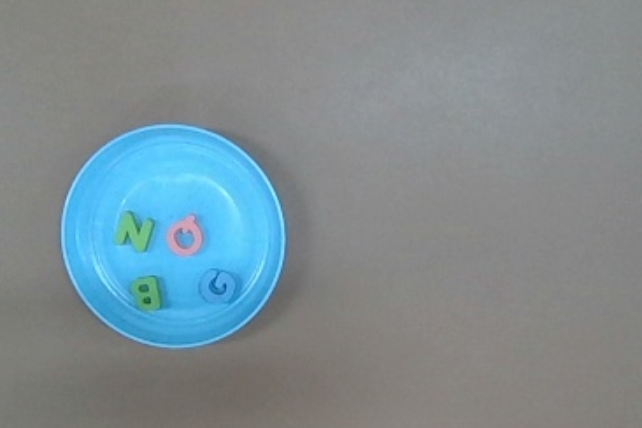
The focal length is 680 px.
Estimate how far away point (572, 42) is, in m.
0.60
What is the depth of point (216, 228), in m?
0.62
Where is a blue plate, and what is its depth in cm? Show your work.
Location: (174, 225)
Endpoints: (62, 235), (285, 235)
Apparent size = 285 − 62 = 223 px
Actual size ≈ 19.8 cm
Distance from the camera = focal length × actual size ÷ apparent size = 680 × 19.8 ÷ 223 = 60.4 cm
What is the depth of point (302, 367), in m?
0.64
